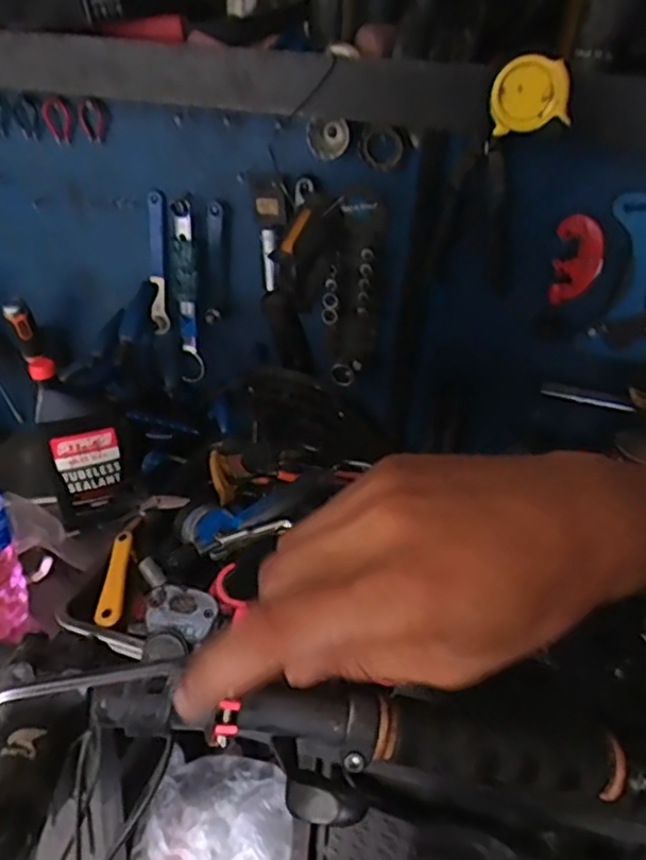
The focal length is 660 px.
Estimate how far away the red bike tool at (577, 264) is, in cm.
77.4
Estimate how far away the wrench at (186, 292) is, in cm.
92.7
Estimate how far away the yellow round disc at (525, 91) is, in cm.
50.8
